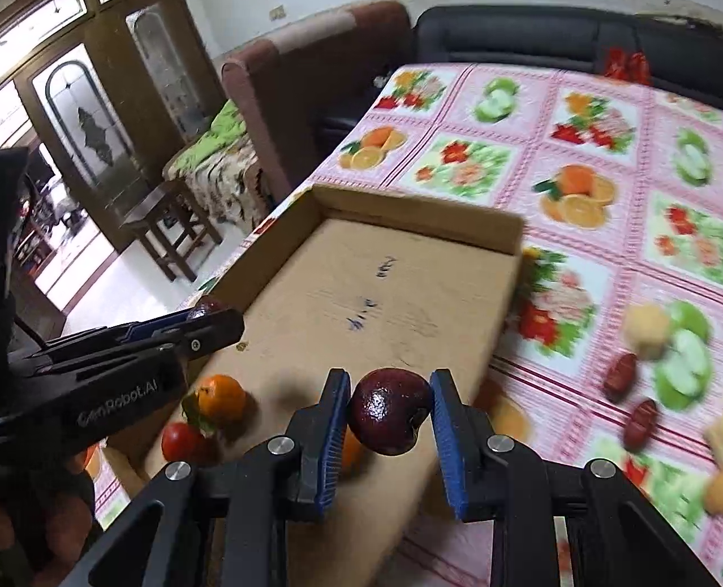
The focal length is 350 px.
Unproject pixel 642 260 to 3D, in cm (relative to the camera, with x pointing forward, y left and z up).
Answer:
(20.5, -21.8, 2.5)

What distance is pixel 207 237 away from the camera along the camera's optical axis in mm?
1991

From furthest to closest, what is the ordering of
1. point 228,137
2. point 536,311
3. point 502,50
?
point 228,137 > point 502,50 > point 536,311

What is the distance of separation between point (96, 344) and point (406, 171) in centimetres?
32.1

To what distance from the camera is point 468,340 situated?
0.213 metres

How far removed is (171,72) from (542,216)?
3.237m

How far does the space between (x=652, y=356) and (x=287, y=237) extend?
308mm

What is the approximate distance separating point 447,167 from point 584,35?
1156mm

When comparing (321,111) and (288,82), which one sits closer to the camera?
(288,82)

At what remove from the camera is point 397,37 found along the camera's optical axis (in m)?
1.339

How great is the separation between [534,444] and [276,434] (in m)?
0.156

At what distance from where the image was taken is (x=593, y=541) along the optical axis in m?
0.042

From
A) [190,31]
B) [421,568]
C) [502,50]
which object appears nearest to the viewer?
[421,568]

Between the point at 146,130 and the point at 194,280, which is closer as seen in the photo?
the point at 194,280

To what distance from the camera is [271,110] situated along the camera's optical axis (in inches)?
44.44

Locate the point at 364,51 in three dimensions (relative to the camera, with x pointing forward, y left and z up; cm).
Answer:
(126.1, 0.9, 105.8)

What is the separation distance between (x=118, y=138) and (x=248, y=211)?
1674 mm

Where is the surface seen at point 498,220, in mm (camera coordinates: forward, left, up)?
(234, -98, 53)

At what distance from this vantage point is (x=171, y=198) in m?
1.557

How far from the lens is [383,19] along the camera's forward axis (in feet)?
4.107

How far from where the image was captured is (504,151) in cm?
32.2

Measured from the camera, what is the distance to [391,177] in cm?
35.4

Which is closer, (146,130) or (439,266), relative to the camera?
(439,266)
